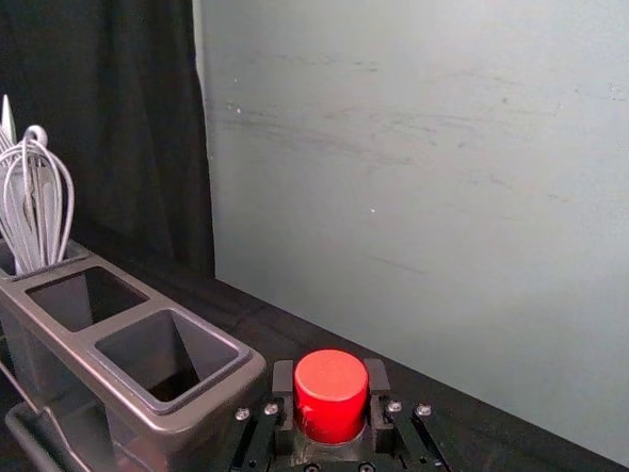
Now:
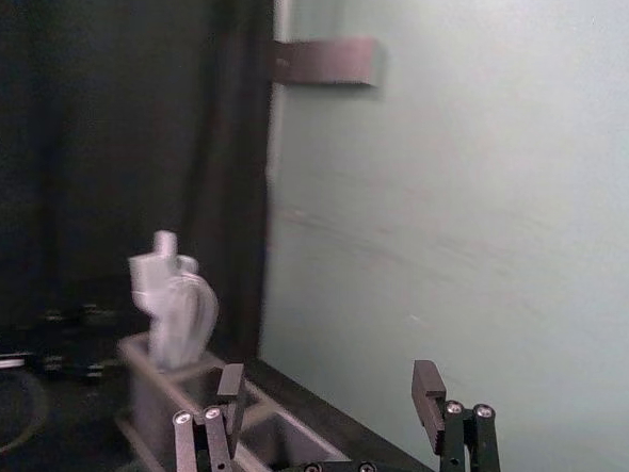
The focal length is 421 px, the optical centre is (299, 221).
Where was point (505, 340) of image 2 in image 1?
[471, 220]
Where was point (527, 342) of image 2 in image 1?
[494, 219]
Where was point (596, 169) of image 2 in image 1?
[571, 1]
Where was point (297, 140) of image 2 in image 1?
[223, 22]
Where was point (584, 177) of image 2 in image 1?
[557, 13]
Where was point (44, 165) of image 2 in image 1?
out of view
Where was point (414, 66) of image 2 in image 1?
out of view
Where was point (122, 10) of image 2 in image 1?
out of view
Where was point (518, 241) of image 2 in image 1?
[481, 105]
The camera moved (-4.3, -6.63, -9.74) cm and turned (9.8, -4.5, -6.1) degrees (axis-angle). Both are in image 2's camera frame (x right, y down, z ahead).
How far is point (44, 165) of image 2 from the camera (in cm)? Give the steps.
Same point in image 1: out of view, so can't triangulate
Depth by eye: about 79.2 cm
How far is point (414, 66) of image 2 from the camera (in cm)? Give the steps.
Same point in image 1: out of view, so can't triangulate
Depth by eye: about 77.7 cm
